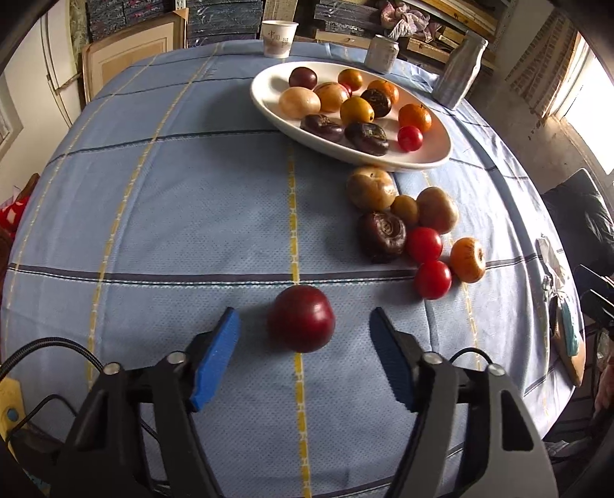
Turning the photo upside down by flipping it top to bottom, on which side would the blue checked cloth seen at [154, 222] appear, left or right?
Left.
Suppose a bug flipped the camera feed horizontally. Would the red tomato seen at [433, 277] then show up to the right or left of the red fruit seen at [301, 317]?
Left.
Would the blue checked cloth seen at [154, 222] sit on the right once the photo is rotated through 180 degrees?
Yes.
